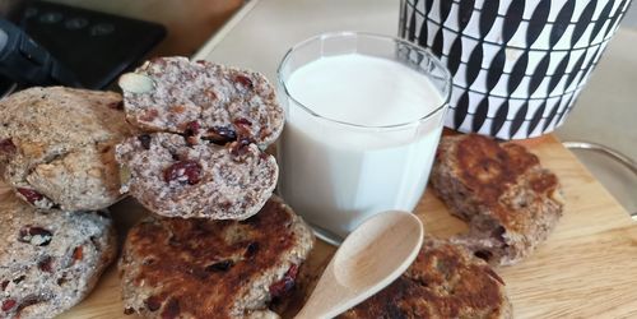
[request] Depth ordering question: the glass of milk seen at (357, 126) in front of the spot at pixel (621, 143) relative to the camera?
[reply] Yes.
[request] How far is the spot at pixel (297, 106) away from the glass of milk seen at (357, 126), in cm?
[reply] 2.8 cm.
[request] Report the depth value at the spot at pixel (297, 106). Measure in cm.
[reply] 38.4 cm.
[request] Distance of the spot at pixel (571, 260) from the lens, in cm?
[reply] 40.7 cm.
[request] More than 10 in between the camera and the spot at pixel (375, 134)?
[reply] Yes.
